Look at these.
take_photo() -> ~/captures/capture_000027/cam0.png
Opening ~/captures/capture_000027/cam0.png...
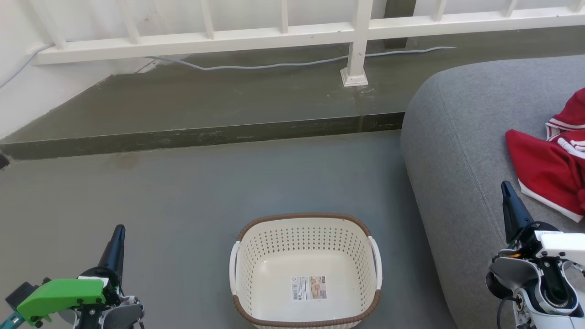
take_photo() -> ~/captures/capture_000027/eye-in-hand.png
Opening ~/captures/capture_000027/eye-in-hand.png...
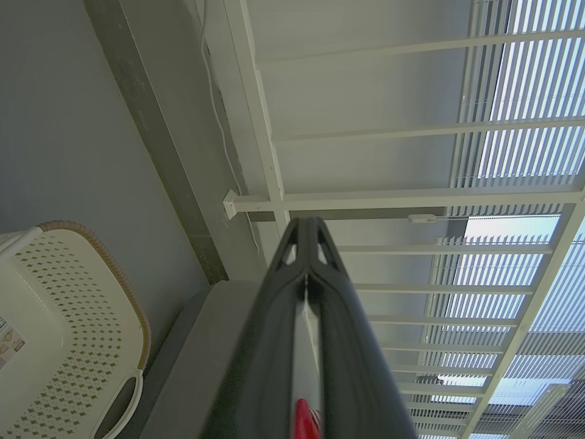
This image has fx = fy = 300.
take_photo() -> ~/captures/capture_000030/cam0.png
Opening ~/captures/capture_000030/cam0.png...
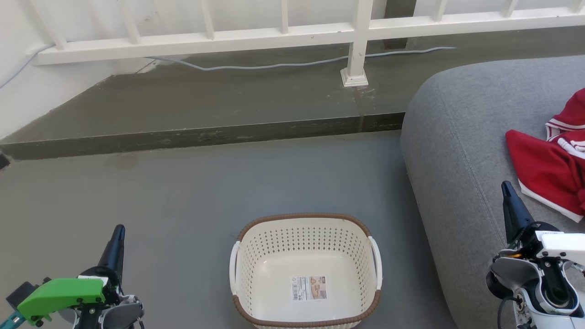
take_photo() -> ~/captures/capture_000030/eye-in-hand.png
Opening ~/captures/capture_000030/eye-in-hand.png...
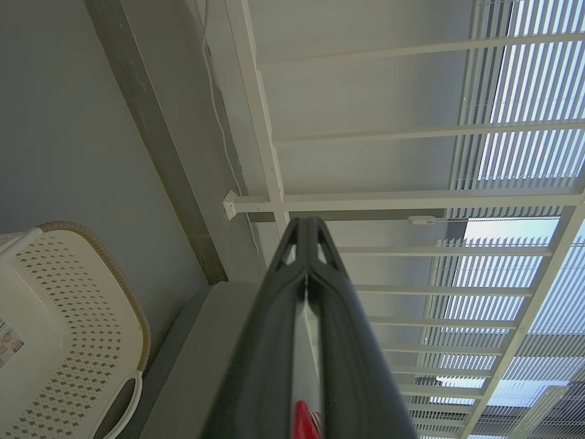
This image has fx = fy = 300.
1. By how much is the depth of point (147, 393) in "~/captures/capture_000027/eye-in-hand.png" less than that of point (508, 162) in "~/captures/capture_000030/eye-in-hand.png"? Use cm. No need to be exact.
28 cm
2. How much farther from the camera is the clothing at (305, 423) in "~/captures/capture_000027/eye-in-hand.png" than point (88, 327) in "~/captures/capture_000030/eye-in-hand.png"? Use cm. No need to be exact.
10 cm
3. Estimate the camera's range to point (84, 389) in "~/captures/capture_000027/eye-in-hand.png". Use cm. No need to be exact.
44 cm
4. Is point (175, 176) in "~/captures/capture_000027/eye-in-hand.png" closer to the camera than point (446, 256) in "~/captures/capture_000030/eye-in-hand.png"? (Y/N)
Y
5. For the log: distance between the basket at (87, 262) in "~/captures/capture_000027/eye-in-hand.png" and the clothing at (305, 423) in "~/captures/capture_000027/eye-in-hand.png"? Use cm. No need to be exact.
49 cm
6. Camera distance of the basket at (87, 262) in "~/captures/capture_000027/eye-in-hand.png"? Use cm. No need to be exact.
42 cm
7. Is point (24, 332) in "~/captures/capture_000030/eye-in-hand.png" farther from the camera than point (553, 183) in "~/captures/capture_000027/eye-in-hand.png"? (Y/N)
N
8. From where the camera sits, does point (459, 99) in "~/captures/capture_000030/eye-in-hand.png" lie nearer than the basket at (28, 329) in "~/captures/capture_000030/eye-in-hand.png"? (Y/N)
N
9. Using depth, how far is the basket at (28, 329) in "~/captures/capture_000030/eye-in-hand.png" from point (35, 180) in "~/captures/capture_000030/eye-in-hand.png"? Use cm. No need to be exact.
23 cm
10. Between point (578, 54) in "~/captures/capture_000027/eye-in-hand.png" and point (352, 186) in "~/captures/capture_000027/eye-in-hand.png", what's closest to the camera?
point (578, 54) in "~/captures/capture_000027/eye-in-hand.png"
